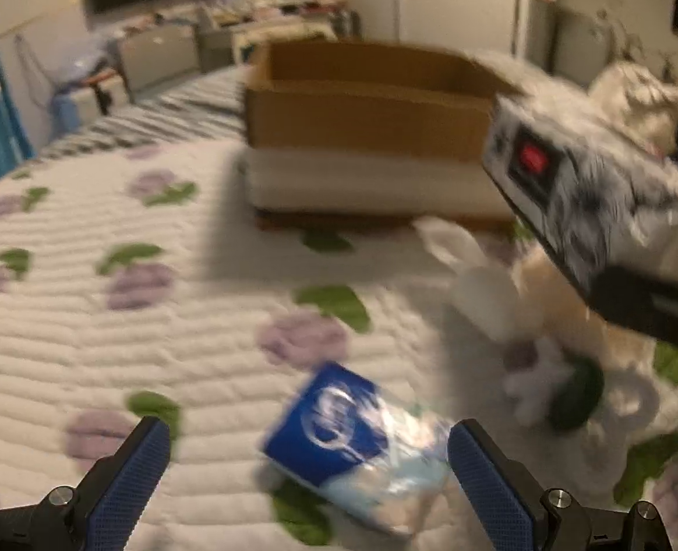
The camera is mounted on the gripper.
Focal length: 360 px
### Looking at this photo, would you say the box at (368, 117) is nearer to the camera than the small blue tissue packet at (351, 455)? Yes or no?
no

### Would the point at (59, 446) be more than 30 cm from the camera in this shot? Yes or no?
no

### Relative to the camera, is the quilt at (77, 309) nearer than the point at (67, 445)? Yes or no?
no

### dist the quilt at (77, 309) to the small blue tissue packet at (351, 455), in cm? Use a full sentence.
A straight line from the quilt at (77, 309) to the small blue tissue packet at (351, 455) would be 19.0 cm long.

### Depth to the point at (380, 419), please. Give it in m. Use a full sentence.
The z-distance from the camera to the point at (380, 419) is 0.131 m.

